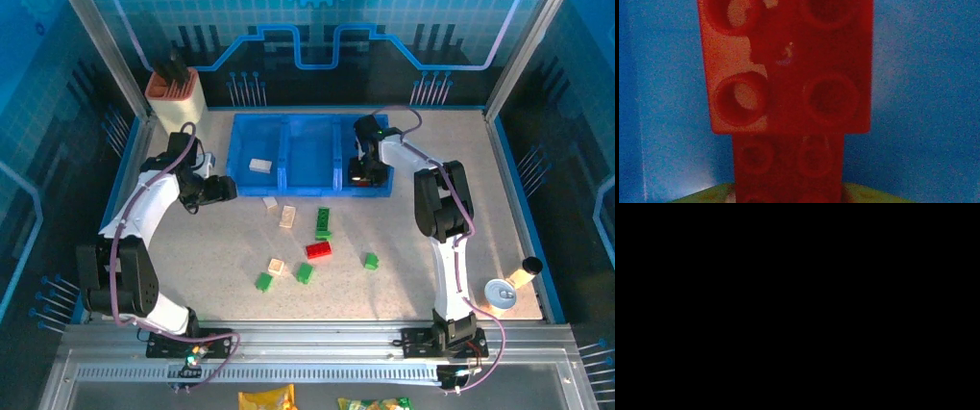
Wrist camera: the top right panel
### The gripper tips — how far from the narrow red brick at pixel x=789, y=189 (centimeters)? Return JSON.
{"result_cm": 2.3}

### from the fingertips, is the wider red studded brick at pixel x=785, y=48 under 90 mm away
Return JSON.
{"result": true}

